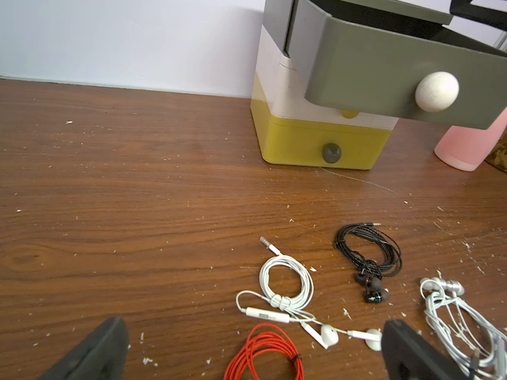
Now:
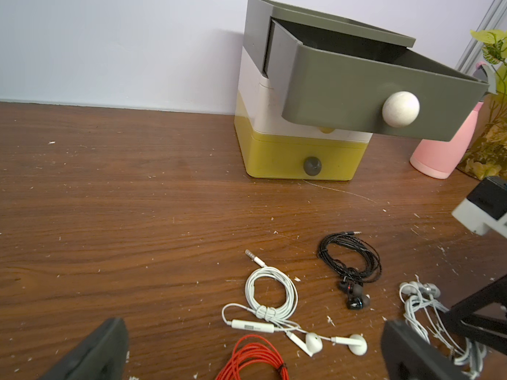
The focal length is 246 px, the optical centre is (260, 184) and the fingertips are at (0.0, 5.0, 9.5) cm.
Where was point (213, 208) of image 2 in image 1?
[228, 193]
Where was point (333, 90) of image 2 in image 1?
[362, 69]
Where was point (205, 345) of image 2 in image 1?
[218, 330]
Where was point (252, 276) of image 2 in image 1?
[267, 264]
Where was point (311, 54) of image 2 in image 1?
[340, 28]
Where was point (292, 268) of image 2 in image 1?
[308, 258]
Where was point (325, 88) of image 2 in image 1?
[353, 66]
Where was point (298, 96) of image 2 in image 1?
[324, 75]
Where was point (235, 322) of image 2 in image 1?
[249, 310]
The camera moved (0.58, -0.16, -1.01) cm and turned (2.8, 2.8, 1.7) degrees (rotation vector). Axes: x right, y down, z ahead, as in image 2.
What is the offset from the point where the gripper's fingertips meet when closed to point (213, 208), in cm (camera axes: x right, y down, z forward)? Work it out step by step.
Same point in image 1: (228, 193)
Lens distortion: small
Corrected for the turn = (228, 193) rotated by (-2.8, -2.8, -1.7) degrees = (216, 206)
Disparity in x = 216 - 213 = 3 px, too small to triangulate
Depth ≈ 32.7 cm
Right of the camera ≈ -6.2 cm
Down from the camera ≈ 3.0 cm
From the fingertips = (right, down, depth) - fingertips = (-6.2, 3.0, 32.7) - (0.0, 5.0, 9.5) = (-6.2, -2.0, 23.2) cm
Would the fingertips close on that exact spot? no
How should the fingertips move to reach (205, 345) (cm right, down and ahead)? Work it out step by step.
Same point in image 1: (218, 330)
Lens distortion: small
Corrected for the turn = (218, 330) rotated by (-2.8, -2.8, -1.7) degrees = (209, 350)
Disparity in y = 350 - 345 = 5 px, too small to triangulate
Depth ≈ 20.5 cm
Right of the camera ≈ -4.6 cm
Down from the camera ≈ 12.4 cm
From the fingertips = (right, down, depth) - fingertips = (-4.6, 12.4, 20.5) - (0.0, 5.0, 9.5) = (-4.6, 7.4, 11.0) cm
Would the fingertips close on that exact spot? no
